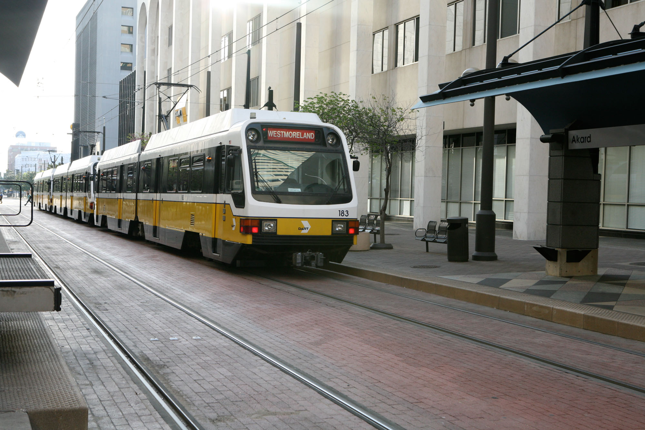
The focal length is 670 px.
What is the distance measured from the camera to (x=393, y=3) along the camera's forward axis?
3203 cm

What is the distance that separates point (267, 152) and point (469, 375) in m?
7.61

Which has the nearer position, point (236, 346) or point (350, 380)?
point (350, 380)

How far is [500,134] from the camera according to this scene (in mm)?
28531

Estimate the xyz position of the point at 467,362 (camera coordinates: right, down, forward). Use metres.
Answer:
(1.38, 1.40, 6.42)

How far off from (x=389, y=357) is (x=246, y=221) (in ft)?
20.1

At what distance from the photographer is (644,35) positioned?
9375 millimetres

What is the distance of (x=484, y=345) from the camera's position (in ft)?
23.7

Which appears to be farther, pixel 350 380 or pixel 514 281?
pixel 514 281

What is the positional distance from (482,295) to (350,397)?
18.0 feet

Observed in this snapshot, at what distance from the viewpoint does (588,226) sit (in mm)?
12227

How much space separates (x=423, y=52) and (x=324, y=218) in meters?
15.4

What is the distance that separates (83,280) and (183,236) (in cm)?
430

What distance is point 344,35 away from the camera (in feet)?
113

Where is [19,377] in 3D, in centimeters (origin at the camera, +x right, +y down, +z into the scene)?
(-217, 117, 483)

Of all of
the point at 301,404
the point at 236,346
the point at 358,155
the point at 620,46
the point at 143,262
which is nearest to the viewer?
the point at 301,404

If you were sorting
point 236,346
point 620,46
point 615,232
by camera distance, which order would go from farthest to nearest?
point 615,232 → point 620,46 → point 236,346

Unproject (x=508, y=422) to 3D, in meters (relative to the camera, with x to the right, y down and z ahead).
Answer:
(1.29, 1.44, 4.68)

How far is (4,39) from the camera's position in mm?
7953

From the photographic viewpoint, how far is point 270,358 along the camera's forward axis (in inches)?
249

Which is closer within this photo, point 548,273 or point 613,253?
point 548,273

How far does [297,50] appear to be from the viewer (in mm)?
26422

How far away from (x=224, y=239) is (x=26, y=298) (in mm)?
7769
